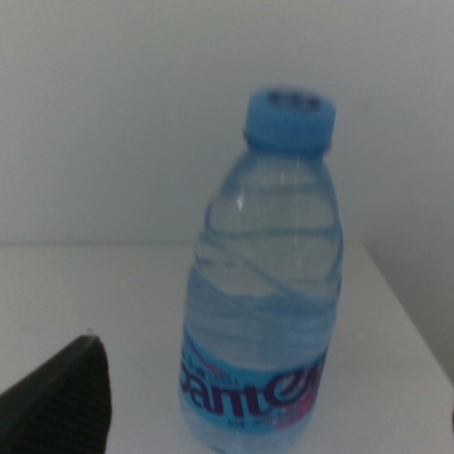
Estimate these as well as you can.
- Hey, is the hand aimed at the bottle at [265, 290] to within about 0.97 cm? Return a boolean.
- false
